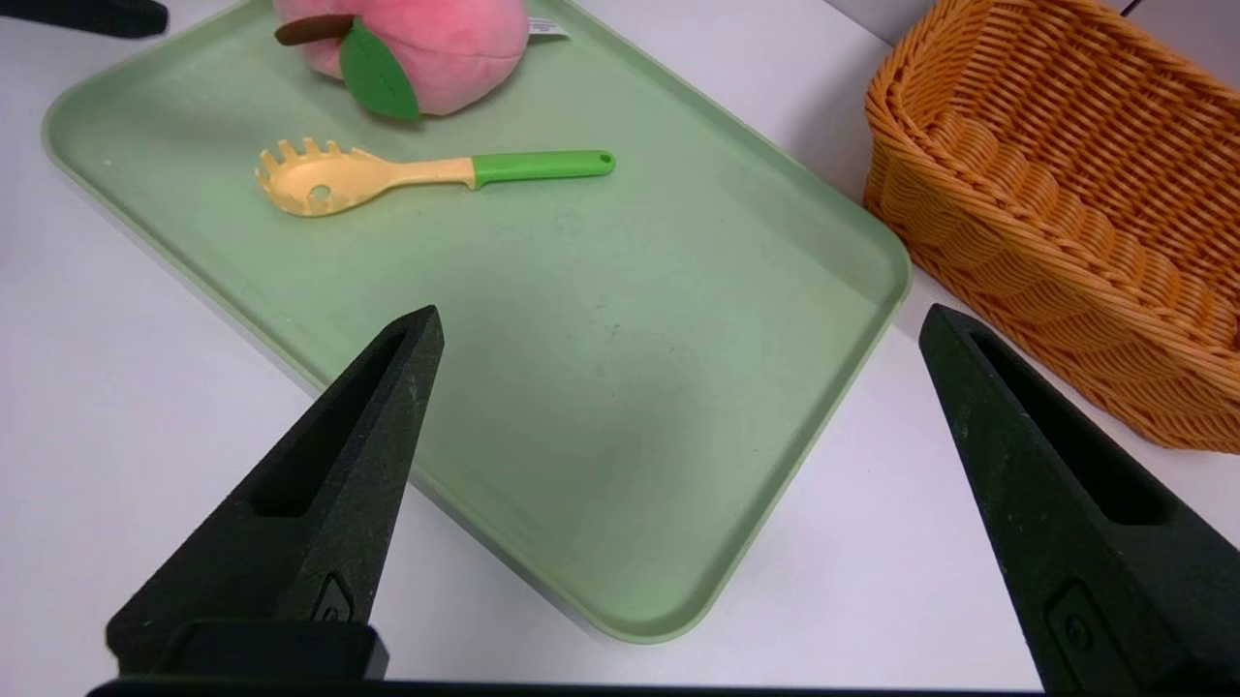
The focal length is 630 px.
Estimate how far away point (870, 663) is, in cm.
27.0
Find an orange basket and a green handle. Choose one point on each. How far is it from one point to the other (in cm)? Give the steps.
Orange basket: pixel (1052, 185), depth ≈ 40.4 cm
Green handle: pixel (574, 163), depth ≈ 33.4 cm
Gap in the image plane ≈ 30.4 cm
Depth gap = 40.4 - 33.4 = 7.0 cm
Distance = √(gap in the image plane² + depth gap²) = √(30.4² + 7.0²) = 31.2 cm
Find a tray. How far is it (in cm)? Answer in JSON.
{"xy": [669, 293], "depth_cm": 32.6}
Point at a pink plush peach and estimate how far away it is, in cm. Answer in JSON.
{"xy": [453, 40], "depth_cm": 29.1}
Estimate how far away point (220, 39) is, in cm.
33.8
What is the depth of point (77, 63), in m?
0.318
